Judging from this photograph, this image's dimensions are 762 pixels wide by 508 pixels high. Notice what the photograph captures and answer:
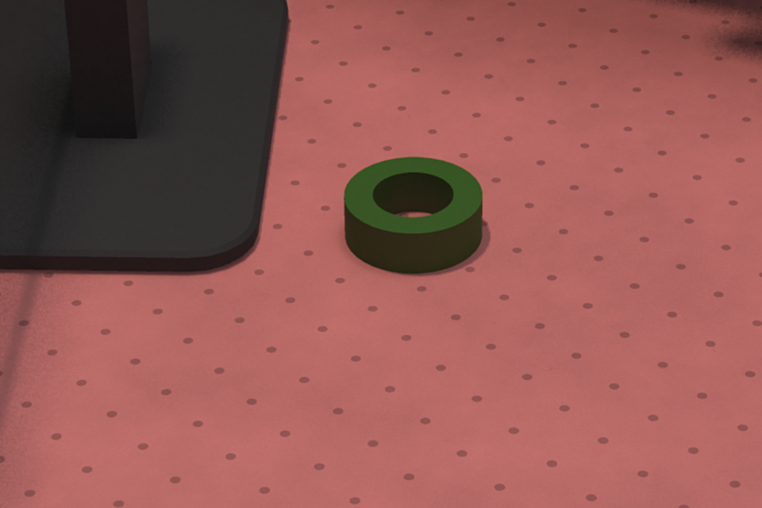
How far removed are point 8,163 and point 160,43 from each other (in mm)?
111

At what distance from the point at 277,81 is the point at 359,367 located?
195 millimetres

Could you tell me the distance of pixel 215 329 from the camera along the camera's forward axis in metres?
1.027

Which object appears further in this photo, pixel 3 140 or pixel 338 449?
pixel 3 140

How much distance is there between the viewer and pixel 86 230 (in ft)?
3.495

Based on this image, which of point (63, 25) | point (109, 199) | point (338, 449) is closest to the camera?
point (338, 449)

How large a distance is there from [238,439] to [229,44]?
0.865ft

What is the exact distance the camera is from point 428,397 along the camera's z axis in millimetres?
991

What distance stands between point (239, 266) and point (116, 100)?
9.9 centimetres

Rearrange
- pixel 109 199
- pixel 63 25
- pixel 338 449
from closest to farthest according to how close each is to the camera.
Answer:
pixel 338 449 → pixel 109 199 → pixel 63 25

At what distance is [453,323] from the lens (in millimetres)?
1028

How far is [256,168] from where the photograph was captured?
1.100 m

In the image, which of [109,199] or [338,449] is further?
[109,199]

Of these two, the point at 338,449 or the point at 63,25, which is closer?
the point at 338,449

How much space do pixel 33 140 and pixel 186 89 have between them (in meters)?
0.072

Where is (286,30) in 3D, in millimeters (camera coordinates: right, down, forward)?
(-42, -99, 1200)

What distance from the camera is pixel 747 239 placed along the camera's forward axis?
1.072 m

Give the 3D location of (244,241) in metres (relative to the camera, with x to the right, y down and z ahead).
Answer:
(-0.054, -0.005, 1.061)

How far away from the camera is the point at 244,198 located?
1.083 m

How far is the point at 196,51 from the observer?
3.864ft

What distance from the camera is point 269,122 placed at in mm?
1131

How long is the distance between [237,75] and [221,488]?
264 millimetres

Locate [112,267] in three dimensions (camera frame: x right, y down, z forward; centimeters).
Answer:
(-10.5, 0.5, 105.7)
